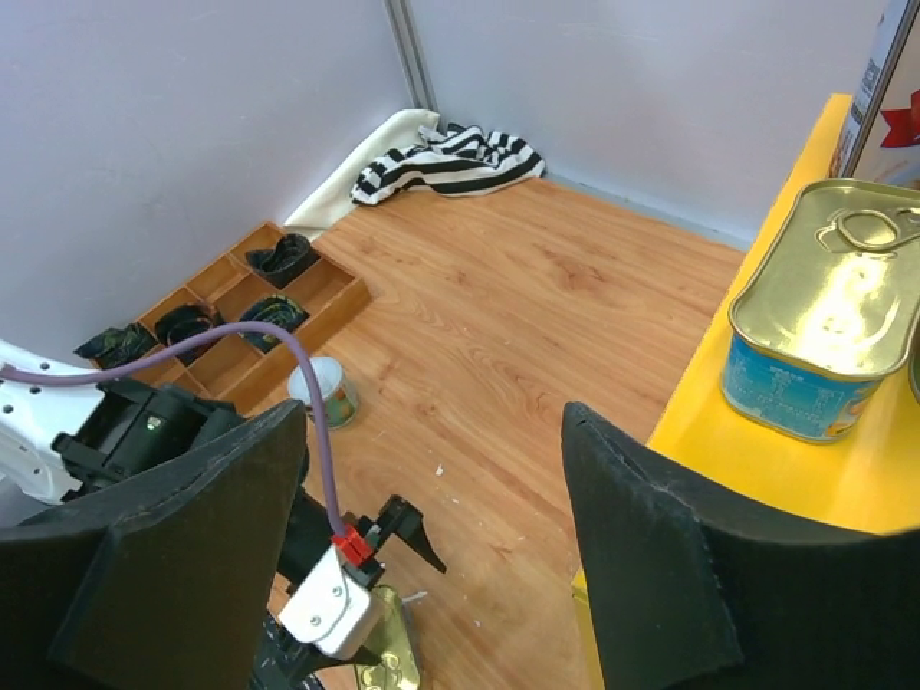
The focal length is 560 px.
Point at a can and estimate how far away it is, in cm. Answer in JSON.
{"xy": [339, 396], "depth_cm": 66.5}
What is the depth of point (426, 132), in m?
1.03
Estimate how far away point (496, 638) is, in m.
0.51
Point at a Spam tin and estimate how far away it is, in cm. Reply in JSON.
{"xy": [825, 312], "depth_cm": 19.5}
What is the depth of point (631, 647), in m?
0.09
